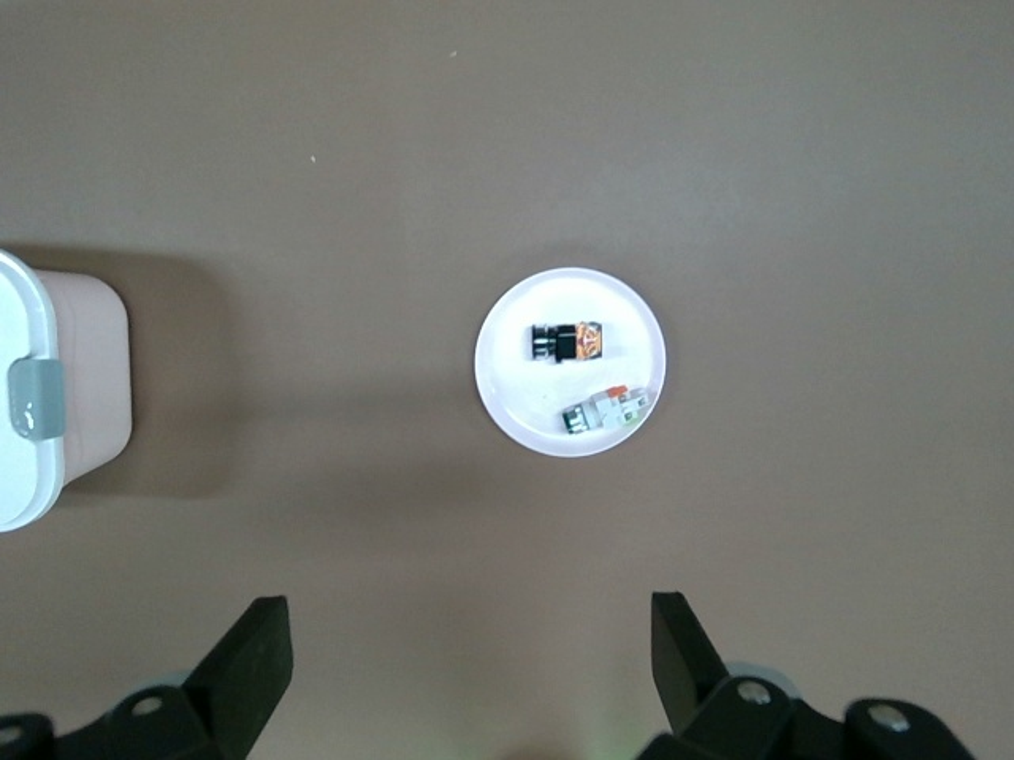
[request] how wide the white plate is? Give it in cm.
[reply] 18.8 cm.
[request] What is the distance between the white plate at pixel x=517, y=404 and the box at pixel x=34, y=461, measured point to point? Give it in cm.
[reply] 41.7 cm.
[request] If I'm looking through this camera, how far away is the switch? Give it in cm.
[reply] 58.6 cm.
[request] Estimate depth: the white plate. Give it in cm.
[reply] 61.9 cm.
